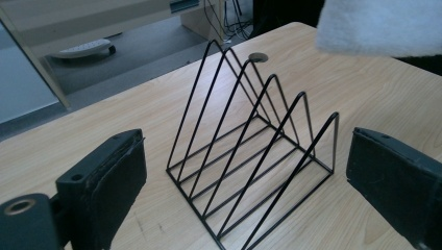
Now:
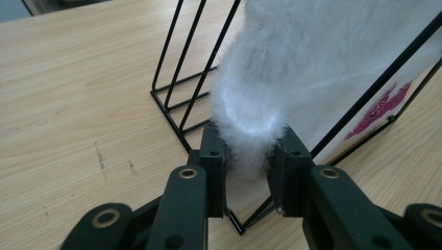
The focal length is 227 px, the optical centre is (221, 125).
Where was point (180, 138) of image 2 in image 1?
[190, 203]
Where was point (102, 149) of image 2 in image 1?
[140, 217]
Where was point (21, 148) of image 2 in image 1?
hidden
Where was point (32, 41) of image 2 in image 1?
[76, 135]
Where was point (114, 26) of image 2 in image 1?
[131, 115]
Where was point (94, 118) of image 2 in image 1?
hidden
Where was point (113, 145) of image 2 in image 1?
[146, 213]
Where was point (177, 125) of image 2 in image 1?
[187, 193]
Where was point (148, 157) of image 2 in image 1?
[170, 220]
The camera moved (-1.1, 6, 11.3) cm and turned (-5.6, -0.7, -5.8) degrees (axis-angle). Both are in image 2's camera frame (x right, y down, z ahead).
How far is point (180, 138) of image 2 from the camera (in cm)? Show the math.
In image 1: (190, 203)
Lens distortion: small
Corrected for the turn = (190, 203) rotated by (5.6, 0.7, 5.8) degrees = (187, 176)
Shift in y = 176 − 138 = 38 px
Pixels from centre = 176 − 125 = 51 px
Depth = (focal length × move down − pixels from centre × move ahead) / shift = (227 × 6 − 51 × 11.3) / 38 = (1362 − 576.3) / 38 = 785.7 / 38 = 20.7 cm
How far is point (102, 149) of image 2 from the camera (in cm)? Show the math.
In image 1: (140, 217)
Lens distortion: small
Corrected for the turn = (140, 217) rotated by (5.6, 0.7, 5.8) degrees = (138, 184)
Shift in x = 138 − 102 = 36 px
Pixels from centre = 138 − 221 = -83 px
Depth = (focal length × move right − pixels from centre × move ahead) / shift = (227 × (-1.1) − (-83) × 11.3) / 36 = (-249.7 − (-937.9)) / 36 = 688.2 / 36 = 19.1 cm
